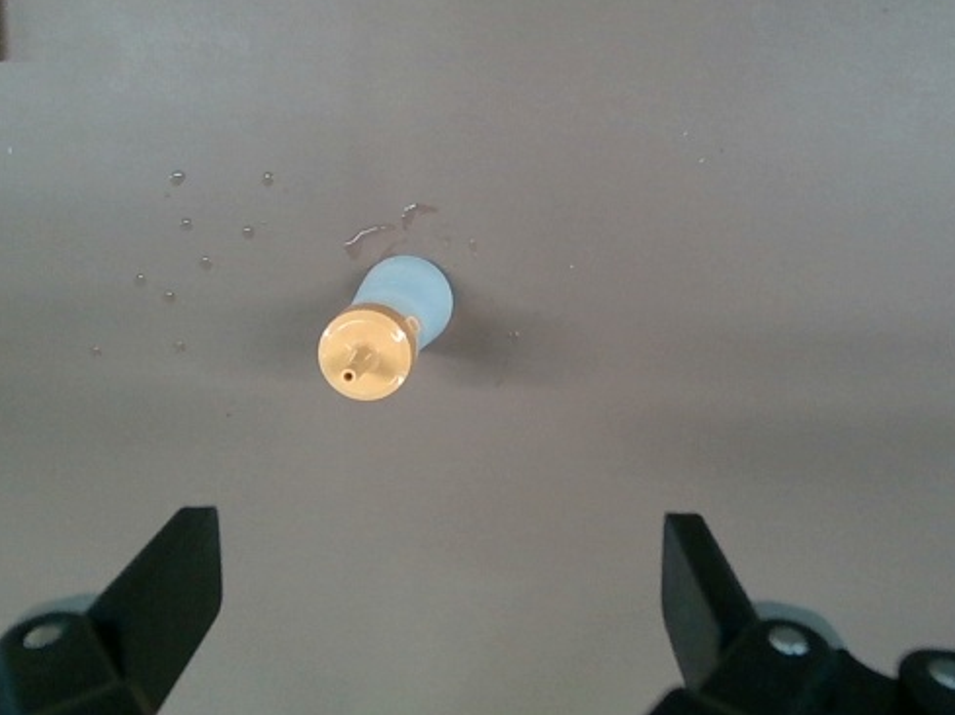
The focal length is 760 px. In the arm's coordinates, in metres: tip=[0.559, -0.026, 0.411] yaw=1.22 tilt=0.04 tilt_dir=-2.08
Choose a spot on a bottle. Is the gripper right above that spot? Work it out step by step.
Bottle: pixel (399, 313)
Going straight down, the gripper lands at: (501, 271)
Offset right in the image ≈ -0.056 m
Offset up in the image ≈ -0.005 m
Image right, in the arm's axes = (cos(yaw), sin(yaw)) = (cos(1.22), sin(1.22)) = (0.344, 0.939)
Image up, in the arm's axes = (-sin(yaw), cos(yaw)) = (-0.939, 0.344)
Move = offset right × image right + offset up × image up = -0.056 × (0.344, 0.939) + (-0.005) × (-0.939, 0.344) = (-0.015, -0.054) m
New position = tip + move = (0.559, -0.026) + (-0.015, -0.054) = (0.544, -0.080) m
Distance to move = √((-0.015)² + (-0.054)²) = 0.056 m
Lined up (within 0.02 m)? 0.056 ≥ 0.02, so no
